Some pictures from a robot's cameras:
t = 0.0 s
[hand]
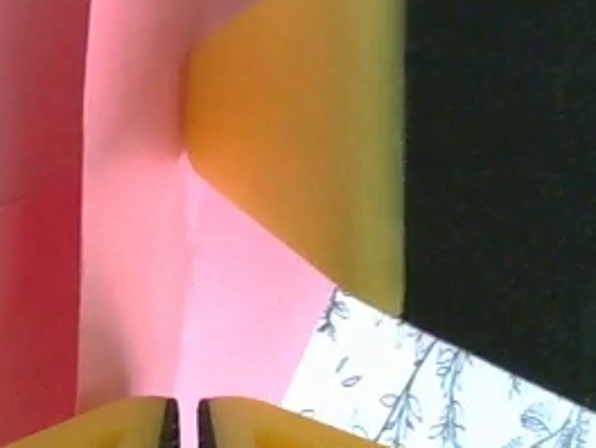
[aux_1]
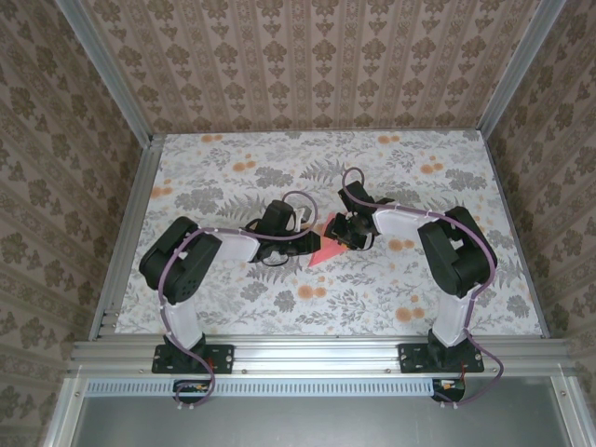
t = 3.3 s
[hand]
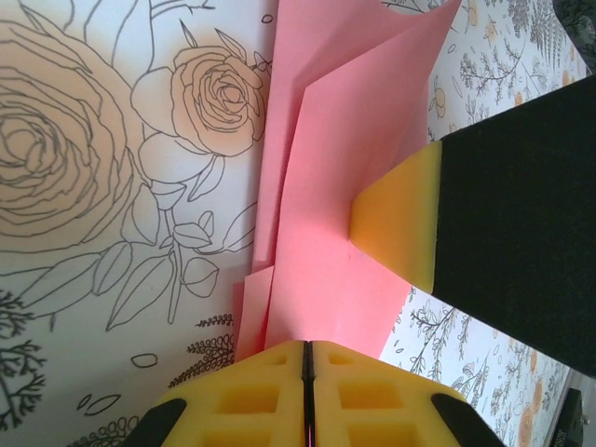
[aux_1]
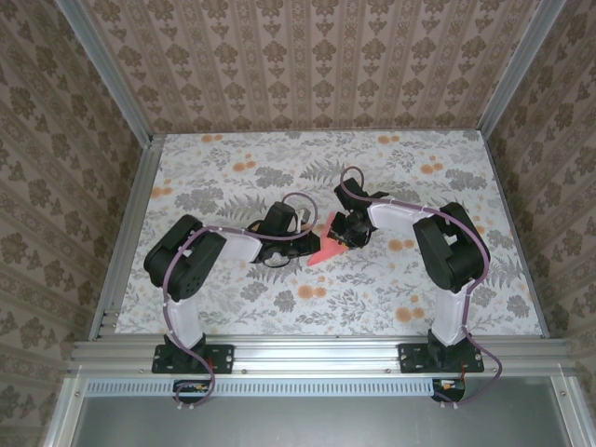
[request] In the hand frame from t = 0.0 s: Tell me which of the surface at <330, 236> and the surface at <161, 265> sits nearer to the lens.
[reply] the surface at <330, 236>
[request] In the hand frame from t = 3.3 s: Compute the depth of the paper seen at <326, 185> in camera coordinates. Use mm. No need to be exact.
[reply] 108mm
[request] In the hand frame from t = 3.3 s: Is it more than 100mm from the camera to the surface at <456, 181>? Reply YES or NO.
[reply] NO
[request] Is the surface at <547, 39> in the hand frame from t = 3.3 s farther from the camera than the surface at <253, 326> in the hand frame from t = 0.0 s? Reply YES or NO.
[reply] YES
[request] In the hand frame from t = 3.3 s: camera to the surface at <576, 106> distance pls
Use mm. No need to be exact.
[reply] 68mm
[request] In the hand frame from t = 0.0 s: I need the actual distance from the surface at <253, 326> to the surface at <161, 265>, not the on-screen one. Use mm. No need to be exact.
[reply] 29mm
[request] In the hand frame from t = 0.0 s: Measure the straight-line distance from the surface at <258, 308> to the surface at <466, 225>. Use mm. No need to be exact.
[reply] 64mm
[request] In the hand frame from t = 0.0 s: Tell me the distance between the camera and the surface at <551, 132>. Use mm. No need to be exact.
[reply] 72mm
